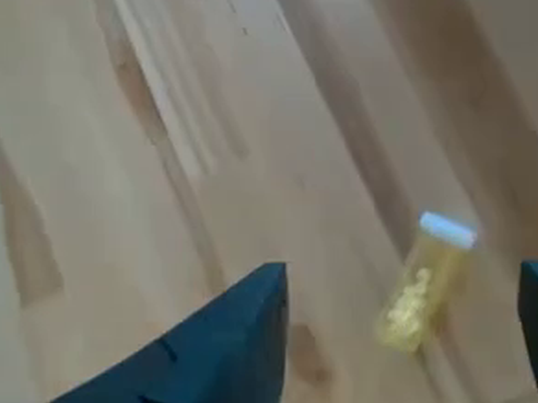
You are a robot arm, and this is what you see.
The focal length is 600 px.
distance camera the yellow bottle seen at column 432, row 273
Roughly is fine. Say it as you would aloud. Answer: Two hundred ninety-four millimetres
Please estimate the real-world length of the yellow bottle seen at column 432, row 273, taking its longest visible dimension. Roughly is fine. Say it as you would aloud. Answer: Sixty-eight millimetres
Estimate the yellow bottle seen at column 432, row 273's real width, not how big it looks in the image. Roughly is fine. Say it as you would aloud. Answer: Twenty-five millimetres
